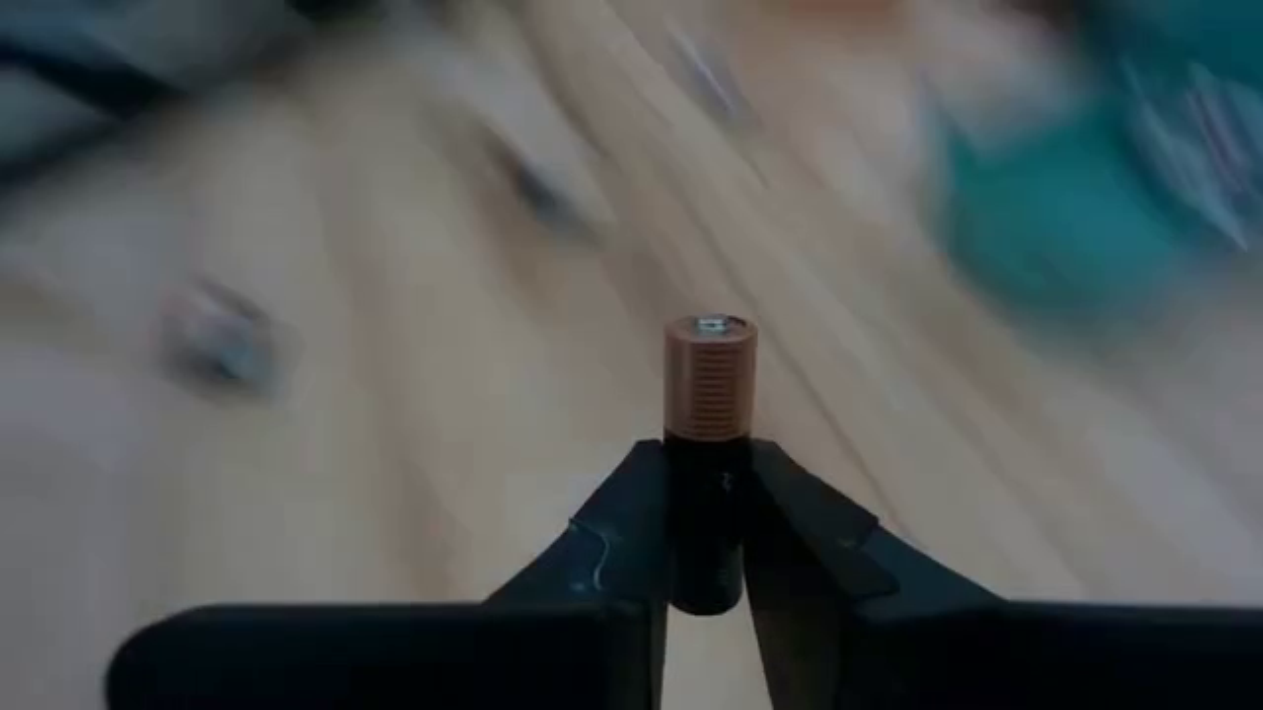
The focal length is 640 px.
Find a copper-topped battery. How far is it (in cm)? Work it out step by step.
Location: (709, 379)
Endpoints: (710, 314), (710, 440)
Size in the image = 440 - 314 = 126 px
Real size ≈ 2.0 cm
Depth = focal length * real size / size in the image = 640 * 2.0 / 126 = 10.2 cm
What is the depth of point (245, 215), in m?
0.41
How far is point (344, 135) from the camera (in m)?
0.43
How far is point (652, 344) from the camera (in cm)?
28.4
